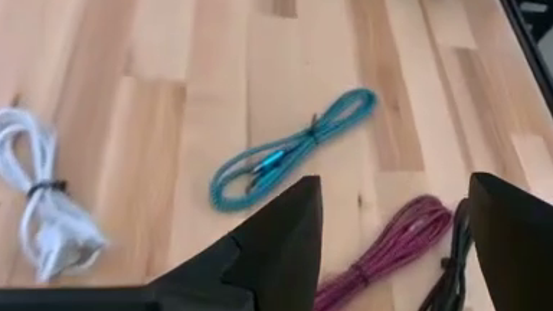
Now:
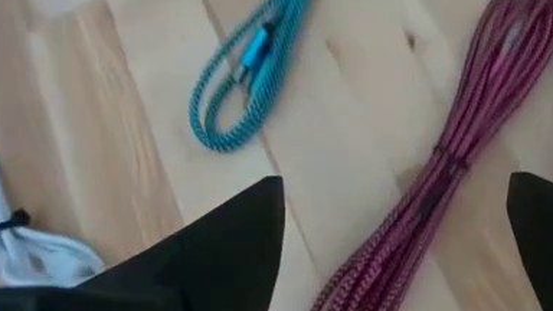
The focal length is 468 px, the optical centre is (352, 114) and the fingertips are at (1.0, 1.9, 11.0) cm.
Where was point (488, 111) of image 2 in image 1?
[390, 258]
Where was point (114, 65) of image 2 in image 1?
[171, 125]
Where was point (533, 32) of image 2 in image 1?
[429, 226]
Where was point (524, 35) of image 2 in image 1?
[424, 226]
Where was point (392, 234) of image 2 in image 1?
[316, 298]
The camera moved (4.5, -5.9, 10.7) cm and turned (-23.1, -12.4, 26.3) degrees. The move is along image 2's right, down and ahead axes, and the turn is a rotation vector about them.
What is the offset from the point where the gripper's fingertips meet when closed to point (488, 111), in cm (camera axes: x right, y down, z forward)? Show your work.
In image 1: (390, 258)
Lens distortion: small
Without the rotation = (390, 258) rotated by (23.1, 12.4, -26.3) degrees = (509, 17)
Shift in y = 17 - 111 = -94 px
Pixels from centre = 17 - 114 = -97 px
Depth = (focal length * move down - pixels from centre * move ahead) / shift = (468 * (-5.9) - (-97) * 10.7) / (-94) = (-2761.2 - (-1037.9)) / (-94) = -1723.3 / (-94) = 18.3 cm
Right of the camera = (x - centre x) * depth / focal length = (488 - 352) * 18.3 / 468 = 5.3 cm
Down from the camera = (y - centre y) * depth / focal length = (111 - 114) * 18.3 / 468 = -0.1 cm
Offset = (right, down, depth) - fingertips = (5.3, -0.1, 18.3) - (1.0, 1.9, 11.0) = (4.3, -2.0, 7.3) cm
Between the fingers? no
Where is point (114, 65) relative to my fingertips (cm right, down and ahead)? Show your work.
In image 1: (171, 125)
Lens distortion: small
Without the rotation = (171, 125) rotated by (23.1, 12.4, -26.3) degrees = (253, -3)
Shift in x = 253 - 114 = 139 px
Pixels from centre = 253 - 352 = -99 px
Depth = (focal length * move right - pixels from centre * move ahead) / shift = (468 * 4.5 - (-99) * 10.7) / 139 = (2106 - (-1059.3)) / 139 = 3165.3 / 139 = 22.8 cm
Right of the camera = (x - centre x) * depth / focal length = (114 - 352) * 22.8 / 468 = -11.6 cm
Down from the camera = (y - centre y) * depth / focal length = (65 - 114) * 22.8 / 468 = -2.4 cm
Offset = (right, down, depth) - fingertips = (-11.6, -2.4, 22.8) - (1.0, 1.9, 11.0) = (-12.6, -4.3, 11.8) cm
Between the fingers? no
